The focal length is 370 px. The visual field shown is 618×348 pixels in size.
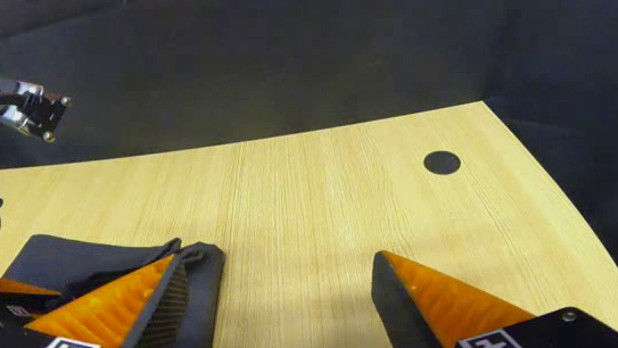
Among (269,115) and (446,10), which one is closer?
(446,10)

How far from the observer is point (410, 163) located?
543 mm

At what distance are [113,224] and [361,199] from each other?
14.94 inches

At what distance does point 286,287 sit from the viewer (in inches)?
15.83

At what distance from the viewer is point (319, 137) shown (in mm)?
626

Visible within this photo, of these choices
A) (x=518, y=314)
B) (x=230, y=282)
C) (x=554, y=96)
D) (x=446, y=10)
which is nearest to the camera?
(x=518, y=314)

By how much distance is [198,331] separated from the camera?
13.39 inches

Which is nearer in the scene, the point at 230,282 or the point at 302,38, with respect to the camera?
the point at 230,282

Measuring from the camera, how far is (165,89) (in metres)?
0.55

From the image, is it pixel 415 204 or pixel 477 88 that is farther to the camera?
pixel 477 88

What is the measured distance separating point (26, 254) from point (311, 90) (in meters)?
0.56

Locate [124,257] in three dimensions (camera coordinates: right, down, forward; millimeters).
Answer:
(-242, 139, 441)

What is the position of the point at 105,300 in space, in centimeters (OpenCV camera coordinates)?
(-6.9, 5.5, 10.8)

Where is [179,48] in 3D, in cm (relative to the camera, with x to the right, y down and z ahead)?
(-19.4, -21.0, 49.2)

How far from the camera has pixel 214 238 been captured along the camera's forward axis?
0.47 meters

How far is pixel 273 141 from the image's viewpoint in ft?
2.08

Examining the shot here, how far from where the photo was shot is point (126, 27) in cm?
45.7

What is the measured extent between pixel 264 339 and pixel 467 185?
0.35 metres

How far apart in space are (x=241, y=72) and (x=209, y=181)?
0.667ft

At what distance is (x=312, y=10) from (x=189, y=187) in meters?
0.36

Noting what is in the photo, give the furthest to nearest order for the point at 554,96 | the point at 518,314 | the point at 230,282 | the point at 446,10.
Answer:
the point at 554,96 > the point at 446,10 > the point at 230,282 > the point at 518,314

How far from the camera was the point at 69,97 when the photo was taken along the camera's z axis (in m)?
0.56

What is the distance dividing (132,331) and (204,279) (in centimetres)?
31.3
